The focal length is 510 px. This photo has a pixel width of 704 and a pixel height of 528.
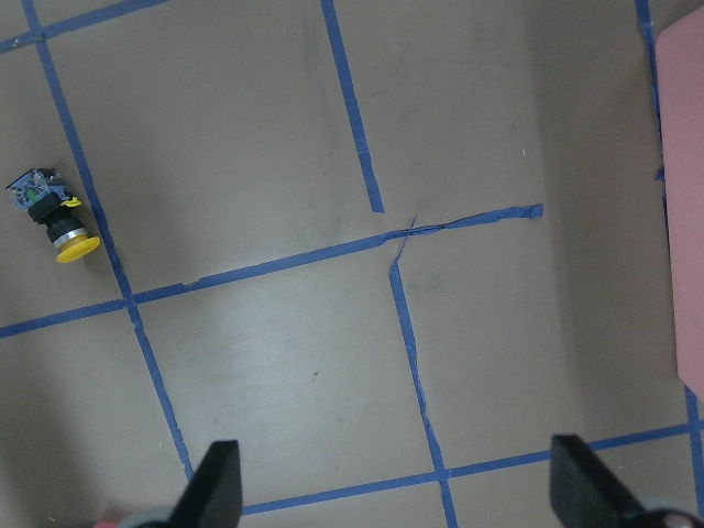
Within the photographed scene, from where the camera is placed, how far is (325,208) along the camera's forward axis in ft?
1.443

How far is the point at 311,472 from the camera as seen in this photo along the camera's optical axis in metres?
0.498

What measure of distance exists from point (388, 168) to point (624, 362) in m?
0.271

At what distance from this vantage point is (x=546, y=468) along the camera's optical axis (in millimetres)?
481

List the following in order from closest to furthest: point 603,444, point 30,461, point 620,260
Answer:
point 620,260 < point 603,444 < point 30,461

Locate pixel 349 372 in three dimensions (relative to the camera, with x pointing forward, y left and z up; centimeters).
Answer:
(47.2, 0.4, -9.8)

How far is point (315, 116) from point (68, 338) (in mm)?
312

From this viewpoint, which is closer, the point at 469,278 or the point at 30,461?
the point at 469,278

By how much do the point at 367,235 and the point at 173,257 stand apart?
0.577 ft

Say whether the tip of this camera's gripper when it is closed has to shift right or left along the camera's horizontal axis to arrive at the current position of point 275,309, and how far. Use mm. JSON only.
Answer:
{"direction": "left", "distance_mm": 83}

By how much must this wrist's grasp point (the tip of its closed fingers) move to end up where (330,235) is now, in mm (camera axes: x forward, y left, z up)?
(285, 32, 84)

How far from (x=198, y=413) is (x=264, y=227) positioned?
195 mm

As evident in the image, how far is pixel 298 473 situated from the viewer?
1.636ft

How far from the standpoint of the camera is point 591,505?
12.0 centimetres

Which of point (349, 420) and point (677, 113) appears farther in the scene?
point (349, 420)

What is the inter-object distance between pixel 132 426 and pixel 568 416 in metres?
0.415

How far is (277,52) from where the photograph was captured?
41.4cm

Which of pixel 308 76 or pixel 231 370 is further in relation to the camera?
pixel 231 370

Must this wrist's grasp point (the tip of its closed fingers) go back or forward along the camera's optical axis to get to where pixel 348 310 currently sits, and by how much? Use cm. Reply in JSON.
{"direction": "forward", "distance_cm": 29.9}

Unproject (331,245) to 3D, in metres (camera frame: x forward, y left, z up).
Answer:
(0.447, 0.019, 0.018)

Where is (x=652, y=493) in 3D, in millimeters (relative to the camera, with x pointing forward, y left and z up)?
(480, -283, -215)

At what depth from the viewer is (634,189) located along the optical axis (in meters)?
0.421

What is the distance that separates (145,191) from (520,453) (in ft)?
1.369

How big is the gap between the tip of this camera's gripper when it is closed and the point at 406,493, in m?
0.376

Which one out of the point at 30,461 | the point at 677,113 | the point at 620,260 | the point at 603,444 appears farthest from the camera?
the point at 30,461

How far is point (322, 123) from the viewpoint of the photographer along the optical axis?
42.4cm

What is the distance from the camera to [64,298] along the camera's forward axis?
47.4 cm
